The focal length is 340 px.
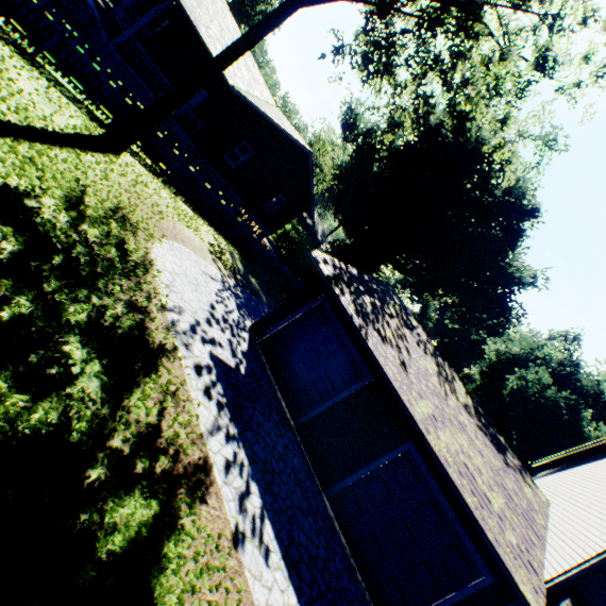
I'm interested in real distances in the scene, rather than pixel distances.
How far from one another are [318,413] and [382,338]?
3.14 metres

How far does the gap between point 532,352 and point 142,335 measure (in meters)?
47.5

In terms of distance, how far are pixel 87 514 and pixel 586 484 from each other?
15146 millimetres

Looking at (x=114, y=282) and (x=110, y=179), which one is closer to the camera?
(x=114, y=282)

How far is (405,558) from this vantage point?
892 cm

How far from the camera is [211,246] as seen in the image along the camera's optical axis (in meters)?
14.6

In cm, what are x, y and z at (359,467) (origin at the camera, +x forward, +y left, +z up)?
(999, -168, -480)

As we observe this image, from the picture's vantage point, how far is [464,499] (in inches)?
306

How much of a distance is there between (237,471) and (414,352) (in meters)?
7.77

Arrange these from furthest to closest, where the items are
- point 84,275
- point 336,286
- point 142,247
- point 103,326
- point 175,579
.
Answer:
point 336,286 > point 142,247 > point 84,275 > point 103,326 > point 175,579

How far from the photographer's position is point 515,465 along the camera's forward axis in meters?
12.1

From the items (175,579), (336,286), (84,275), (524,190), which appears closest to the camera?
(175,579)

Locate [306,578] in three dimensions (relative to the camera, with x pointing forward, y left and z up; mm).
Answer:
(6960, -91, -5537)

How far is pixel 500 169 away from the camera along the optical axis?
32.5 m

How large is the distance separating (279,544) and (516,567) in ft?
17.2

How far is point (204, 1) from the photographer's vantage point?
618 inches

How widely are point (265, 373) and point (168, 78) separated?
18.7 metres

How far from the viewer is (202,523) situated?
541 cm

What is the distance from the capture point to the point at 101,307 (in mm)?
6224

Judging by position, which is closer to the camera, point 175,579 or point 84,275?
point 175,579

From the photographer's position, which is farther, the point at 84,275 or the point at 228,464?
the point at 228,464

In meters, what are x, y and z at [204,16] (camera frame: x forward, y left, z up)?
(15.32, 4.42, 12.97)

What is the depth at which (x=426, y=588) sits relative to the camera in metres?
8.56
